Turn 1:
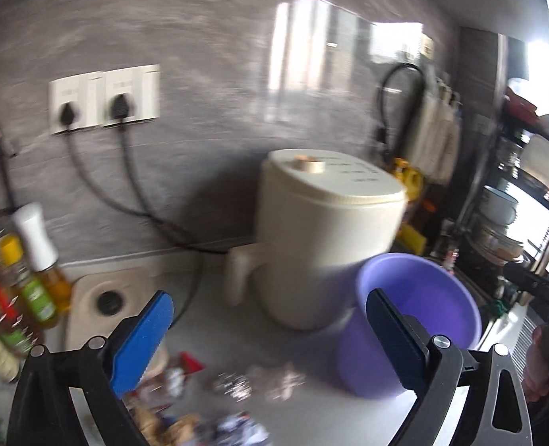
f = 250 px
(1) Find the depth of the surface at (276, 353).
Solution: 34.7 cm or so.
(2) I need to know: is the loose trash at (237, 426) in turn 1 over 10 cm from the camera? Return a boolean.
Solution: true
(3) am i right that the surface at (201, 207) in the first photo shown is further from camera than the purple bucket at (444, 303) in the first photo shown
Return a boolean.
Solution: true
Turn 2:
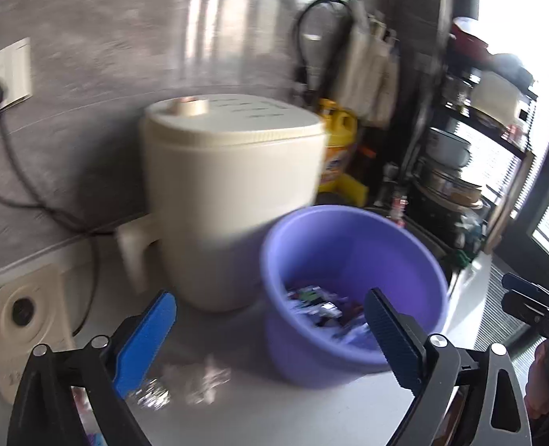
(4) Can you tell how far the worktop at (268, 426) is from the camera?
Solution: Estimated at 21.1 cm.
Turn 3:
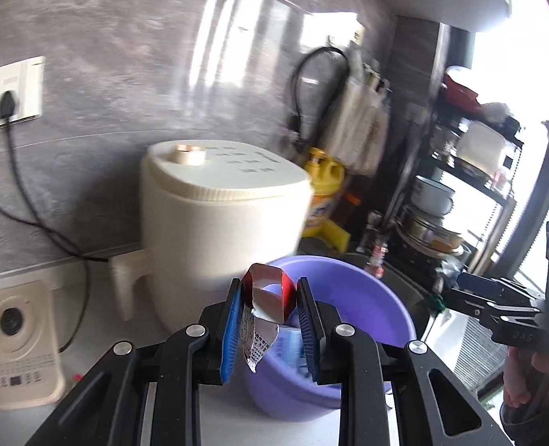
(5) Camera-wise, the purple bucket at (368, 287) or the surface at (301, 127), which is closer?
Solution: The purple bucket at (368, 287) is nearer the lens.
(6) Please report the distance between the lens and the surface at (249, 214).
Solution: I'd say 23.1 cm.
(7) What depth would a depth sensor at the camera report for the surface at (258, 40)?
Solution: Roughly 35.4 cm from the viewpoint.
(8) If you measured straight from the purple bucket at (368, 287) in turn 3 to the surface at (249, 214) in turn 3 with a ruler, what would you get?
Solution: Estimated: 18.9 cm.
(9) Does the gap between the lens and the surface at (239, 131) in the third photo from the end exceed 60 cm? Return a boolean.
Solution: false
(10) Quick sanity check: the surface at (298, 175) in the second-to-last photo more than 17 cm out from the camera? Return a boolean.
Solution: true
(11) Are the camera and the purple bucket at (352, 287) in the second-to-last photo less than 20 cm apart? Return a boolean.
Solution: false
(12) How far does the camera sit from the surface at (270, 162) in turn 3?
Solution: 31.9 cm, roughly.
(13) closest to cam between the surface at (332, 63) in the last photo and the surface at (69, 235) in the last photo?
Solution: It looks like the surface at (69, 235) in the last photo is nearer.
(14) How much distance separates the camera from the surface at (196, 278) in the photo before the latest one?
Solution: 27.6 cm from the camera.
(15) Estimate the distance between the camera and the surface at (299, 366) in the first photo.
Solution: Around 33.1 cm.
